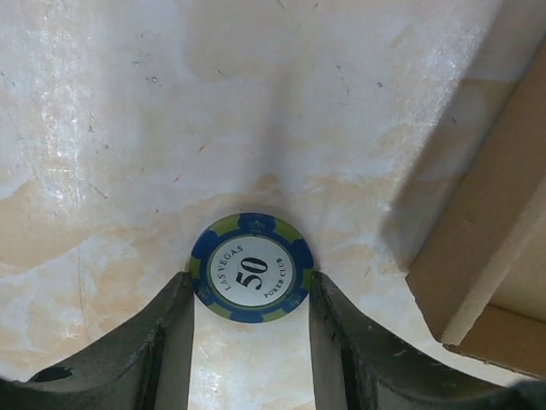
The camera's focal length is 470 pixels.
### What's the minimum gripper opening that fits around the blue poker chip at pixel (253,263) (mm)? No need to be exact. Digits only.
39

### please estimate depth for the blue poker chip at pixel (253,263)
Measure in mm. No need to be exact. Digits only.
143

